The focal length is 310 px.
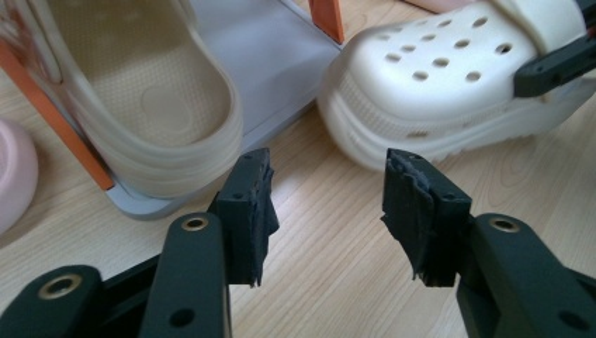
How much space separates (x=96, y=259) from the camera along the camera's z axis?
17.9 cm

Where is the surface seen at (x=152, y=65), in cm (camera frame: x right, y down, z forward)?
(-9.7, -6.9, 20.1)

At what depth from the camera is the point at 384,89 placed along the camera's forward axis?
16.9 cm

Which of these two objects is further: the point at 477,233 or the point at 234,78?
the point at 234,78

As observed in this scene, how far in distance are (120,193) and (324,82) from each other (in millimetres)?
149

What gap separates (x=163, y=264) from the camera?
0.198 feet

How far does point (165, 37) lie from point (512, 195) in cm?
31.1

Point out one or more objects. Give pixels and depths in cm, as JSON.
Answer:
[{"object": "held clog", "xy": [449, 78], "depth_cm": 17.7}]

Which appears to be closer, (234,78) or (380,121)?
(380,121)

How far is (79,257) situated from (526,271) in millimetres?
212

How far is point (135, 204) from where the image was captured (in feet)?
0.61

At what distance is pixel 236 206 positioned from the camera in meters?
0.07

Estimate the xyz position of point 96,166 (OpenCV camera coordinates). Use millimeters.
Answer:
(-118, -1, 177)

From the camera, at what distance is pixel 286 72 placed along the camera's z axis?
269 millimetres

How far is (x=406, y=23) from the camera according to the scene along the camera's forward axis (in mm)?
204

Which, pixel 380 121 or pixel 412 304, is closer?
pixel 380 121

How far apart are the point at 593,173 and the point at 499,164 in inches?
4.41

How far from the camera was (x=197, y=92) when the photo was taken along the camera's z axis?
0.20m
